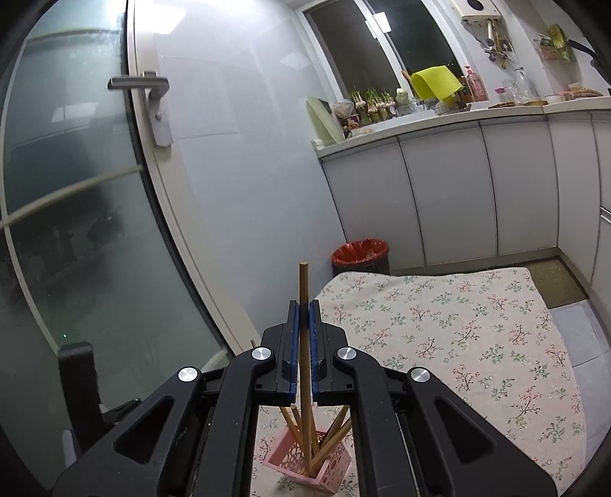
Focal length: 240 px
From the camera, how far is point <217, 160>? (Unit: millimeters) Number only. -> 578
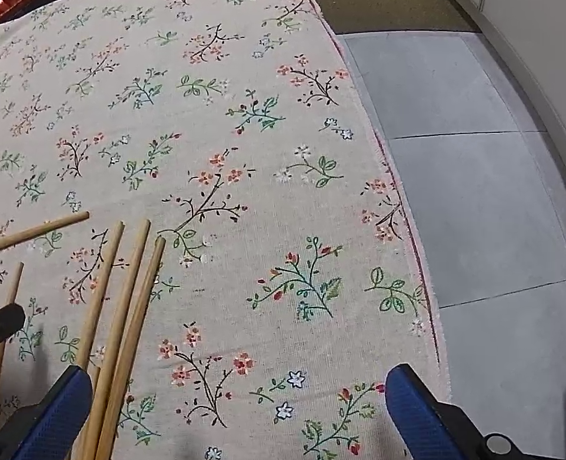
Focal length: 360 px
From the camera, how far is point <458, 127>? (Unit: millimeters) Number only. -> 595
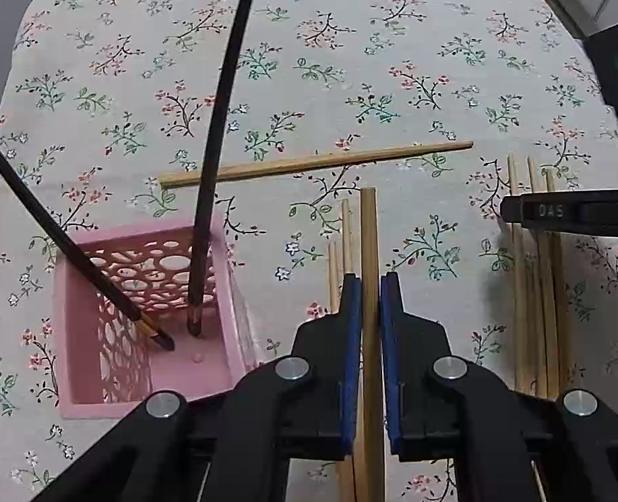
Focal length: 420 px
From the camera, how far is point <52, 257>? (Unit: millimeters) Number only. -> 254
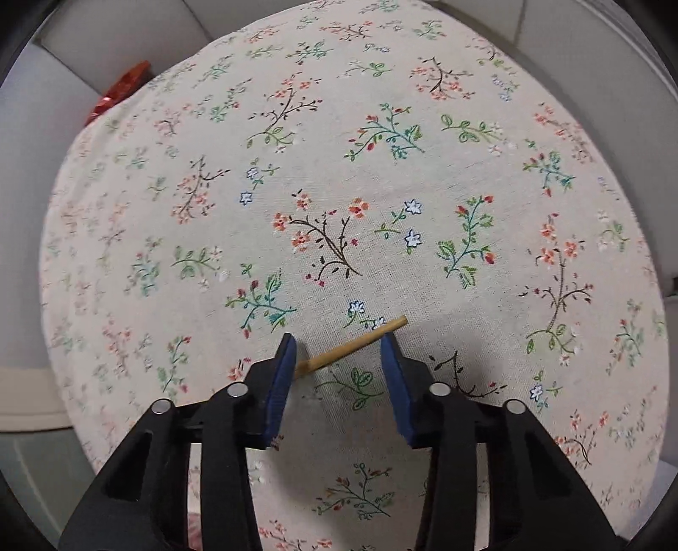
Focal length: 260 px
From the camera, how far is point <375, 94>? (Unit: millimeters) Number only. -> 144
